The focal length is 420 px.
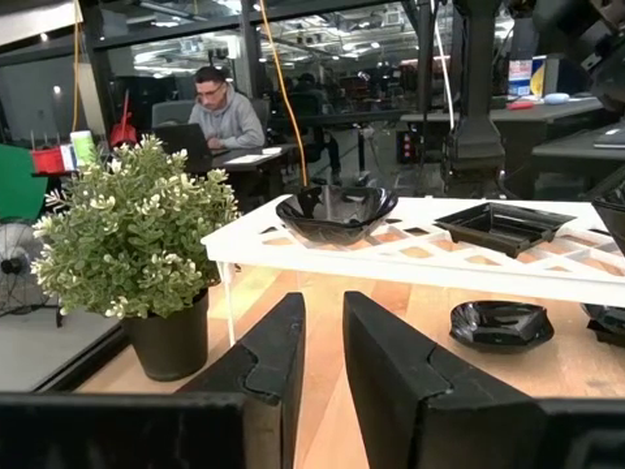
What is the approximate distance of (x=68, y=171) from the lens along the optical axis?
94.15 inches

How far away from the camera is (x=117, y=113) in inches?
154.66

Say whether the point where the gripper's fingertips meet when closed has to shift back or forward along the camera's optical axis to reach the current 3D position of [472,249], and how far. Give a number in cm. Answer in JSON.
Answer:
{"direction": "forward", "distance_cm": 15.2}

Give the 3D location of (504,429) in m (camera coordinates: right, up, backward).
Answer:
(0.019, -0.019, -0.042)

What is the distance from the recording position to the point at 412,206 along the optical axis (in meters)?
0.363

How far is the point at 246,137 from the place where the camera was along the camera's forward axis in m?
2.708

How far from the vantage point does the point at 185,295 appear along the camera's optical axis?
316mm

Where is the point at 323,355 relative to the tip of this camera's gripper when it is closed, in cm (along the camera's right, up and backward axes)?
(0.7, -9.8, -30.4)

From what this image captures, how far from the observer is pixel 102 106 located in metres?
3.903

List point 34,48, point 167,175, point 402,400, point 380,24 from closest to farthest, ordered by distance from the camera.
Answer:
point 402,400 → point 167,175 → point 380,24 → point 34,48

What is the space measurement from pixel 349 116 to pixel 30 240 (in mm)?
2405

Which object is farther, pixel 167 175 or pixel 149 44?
pixel 149 44

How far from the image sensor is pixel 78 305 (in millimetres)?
312

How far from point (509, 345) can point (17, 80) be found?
5022mm

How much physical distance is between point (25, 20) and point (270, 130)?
2.672m

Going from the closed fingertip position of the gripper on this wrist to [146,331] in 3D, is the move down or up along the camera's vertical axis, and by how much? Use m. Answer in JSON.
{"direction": "down", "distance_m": 0.064}

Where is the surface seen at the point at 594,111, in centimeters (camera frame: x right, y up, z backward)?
(83.3, 36.5, -129.6)

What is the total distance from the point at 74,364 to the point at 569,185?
4.033 ft

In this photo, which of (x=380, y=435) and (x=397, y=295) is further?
(x=397, y=295)

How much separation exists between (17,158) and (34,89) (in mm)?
1135

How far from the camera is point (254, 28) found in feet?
11.189

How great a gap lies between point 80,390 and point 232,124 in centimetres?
244.7

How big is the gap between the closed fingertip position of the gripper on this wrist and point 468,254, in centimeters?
16.7

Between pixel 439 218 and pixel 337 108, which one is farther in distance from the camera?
pixel 337 108

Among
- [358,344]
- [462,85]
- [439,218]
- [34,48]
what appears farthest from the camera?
[34,48]

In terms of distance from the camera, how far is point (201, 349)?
0.393m

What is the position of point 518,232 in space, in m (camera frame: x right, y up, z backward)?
(0.129, 0.001, -0.272)
